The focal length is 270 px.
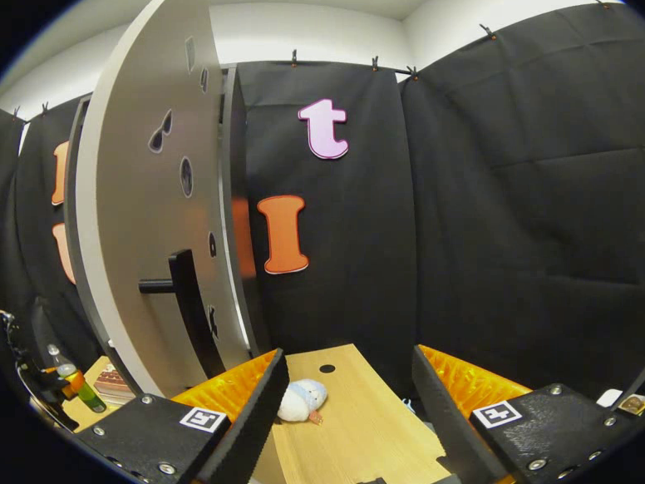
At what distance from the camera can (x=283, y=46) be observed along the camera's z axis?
44.9cm

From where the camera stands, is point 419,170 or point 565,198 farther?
point 419,170

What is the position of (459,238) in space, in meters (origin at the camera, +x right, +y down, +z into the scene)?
(0.197, -0.005, 0.347)

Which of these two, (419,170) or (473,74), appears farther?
(419,170)

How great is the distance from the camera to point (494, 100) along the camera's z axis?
235mm

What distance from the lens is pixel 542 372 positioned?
8.21 inches

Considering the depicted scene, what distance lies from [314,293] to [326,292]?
0.018 meters

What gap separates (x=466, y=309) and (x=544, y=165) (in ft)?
0.831

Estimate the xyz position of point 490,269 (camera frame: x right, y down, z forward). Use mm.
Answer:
(219, 44, 297)

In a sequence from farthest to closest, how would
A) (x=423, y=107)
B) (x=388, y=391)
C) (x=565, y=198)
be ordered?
(x=423, y=107) → (x=388, y=391) → (x=565, y=198)

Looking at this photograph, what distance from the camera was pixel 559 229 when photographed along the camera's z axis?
196mm

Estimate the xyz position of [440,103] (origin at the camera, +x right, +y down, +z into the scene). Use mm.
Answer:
(178, -241, 326)

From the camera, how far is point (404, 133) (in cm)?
38.9

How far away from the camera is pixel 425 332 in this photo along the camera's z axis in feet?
1.392

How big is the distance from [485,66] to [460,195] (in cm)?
21.7

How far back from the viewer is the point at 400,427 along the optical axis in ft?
0.627

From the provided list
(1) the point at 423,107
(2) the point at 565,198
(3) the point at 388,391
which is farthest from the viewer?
(1) the point at 423,107

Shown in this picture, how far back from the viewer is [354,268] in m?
0.401

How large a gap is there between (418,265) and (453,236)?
0.307 feet

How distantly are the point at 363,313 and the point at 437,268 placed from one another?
144 millimetres

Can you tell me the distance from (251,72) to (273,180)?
0.203m

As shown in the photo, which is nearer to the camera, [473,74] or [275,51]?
[473,74]

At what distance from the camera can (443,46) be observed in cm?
43.2
